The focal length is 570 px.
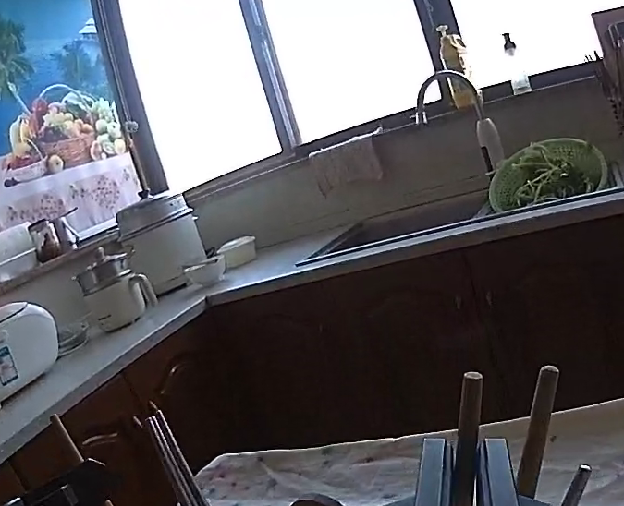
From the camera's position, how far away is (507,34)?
1.574m

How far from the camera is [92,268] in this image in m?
1.532

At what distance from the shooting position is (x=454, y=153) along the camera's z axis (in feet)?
5.452

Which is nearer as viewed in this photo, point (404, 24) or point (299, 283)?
point (299, 283)

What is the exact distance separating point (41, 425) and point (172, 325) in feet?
1.491

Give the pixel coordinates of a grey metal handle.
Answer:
(574,491)

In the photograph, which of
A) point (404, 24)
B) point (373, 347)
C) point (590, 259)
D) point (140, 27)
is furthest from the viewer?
point (140, 27)

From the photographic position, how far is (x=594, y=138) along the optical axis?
144.5cm

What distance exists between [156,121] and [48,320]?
127.7cm

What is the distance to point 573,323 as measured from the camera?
1.117 metres

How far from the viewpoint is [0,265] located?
1590mm

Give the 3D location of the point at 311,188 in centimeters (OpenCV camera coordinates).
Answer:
(-0.7, -21.7, 193.4)

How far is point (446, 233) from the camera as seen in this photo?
1218 mm

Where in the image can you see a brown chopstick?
(464, 424)

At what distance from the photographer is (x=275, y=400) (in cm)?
153.9

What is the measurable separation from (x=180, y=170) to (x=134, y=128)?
283mm

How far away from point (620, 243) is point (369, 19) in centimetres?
126.1

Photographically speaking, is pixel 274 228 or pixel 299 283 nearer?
pixel 299 283

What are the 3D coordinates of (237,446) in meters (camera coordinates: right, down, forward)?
(-0.221, 0.516, 1.491)
